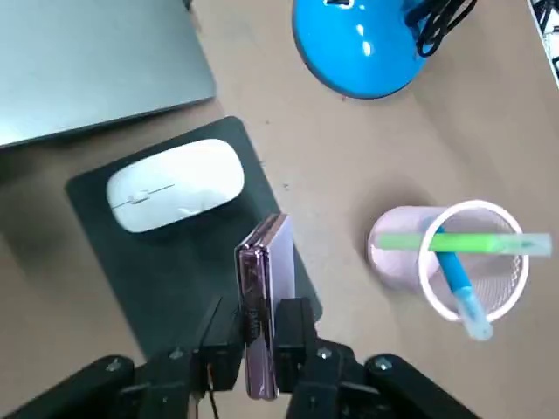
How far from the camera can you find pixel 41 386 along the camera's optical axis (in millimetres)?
283

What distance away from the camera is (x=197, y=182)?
0.911 feet

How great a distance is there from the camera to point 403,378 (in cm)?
9.2

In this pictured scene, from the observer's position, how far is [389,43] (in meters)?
0.315

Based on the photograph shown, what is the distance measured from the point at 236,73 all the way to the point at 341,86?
0.321ft

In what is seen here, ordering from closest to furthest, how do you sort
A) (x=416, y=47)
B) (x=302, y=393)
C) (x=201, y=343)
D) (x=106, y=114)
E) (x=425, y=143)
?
1. (x=302, y=393)
2. (x=201, y=343)
3. (x=106, y=114)
4. (x=416, y=47)
5. (x=425, y=143)

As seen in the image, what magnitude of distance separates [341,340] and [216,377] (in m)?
0.236

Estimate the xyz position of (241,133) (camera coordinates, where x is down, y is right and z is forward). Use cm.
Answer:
(-7.3, -3.7, 30.6)

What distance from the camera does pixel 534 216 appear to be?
1.166 ft

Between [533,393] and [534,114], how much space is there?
0.971 feet

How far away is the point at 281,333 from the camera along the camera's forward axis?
0.119 metres

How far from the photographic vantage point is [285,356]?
111mm

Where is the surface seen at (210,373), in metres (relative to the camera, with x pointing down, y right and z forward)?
(0.053, -0.024, 0.111)

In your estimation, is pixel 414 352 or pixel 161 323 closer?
pixel 161 323

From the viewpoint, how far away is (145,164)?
27.2cm

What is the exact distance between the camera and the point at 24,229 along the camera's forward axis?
11.01 inches

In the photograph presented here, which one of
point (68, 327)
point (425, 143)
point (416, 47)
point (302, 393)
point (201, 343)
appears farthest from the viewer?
point (425, 143)

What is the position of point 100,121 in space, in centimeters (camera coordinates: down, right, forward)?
(-6.5, -13.0, 23.9)

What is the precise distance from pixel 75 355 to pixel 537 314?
0.455m

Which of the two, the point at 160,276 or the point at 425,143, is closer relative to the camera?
the point at 160,276

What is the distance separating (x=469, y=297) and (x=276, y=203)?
171mm

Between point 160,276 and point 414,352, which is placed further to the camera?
point 414,352

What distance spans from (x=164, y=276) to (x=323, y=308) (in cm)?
14.9
